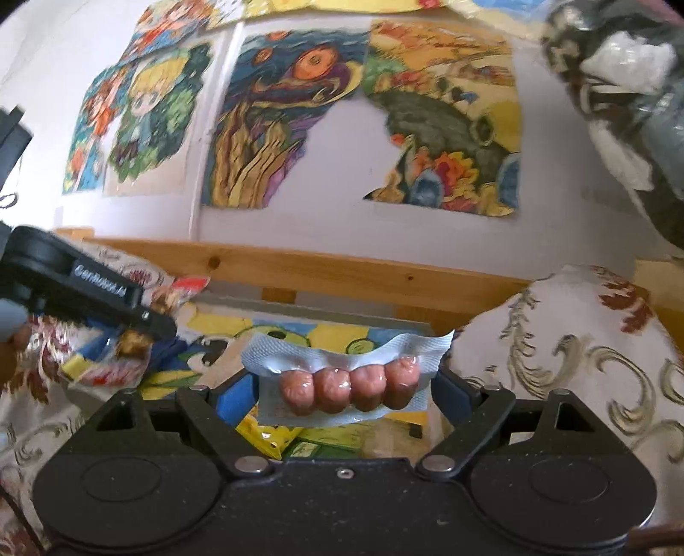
Distance (the yellow packet at 265,436, the sausage pack at 348,385):
12.9 centimetres
Distance (the point at 354,371, the point at 379,368):
1.0 centimetres
Distance (the point at 262,168, the point at 226,305):
23.5 centimetres
Distance (the point at 313,210, the point at 498,350):
34.5 centimetres
sensor-to-yellow packet at 265,436 distance:
20.8 centimetres
distance from camera to the point at 313,210:
48.8 centimetres
farther from camera (the point at 498,350 vs the sausage pack at 348,385):
the point at 498,350
distance from camera to the point at 262,168:
49.3 centimetres
